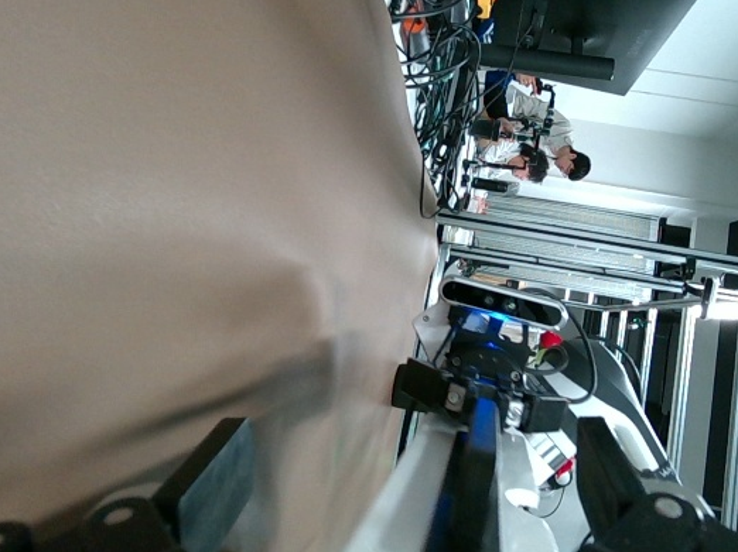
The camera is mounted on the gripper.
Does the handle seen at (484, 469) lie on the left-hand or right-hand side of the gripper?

That's right.

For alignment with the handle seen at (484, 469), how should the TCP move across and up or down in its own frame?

Move 2.5 centimetres right and 5.7 centimetres down.

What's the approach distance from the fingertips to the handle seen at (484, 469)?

Still 7.6 centimetres.

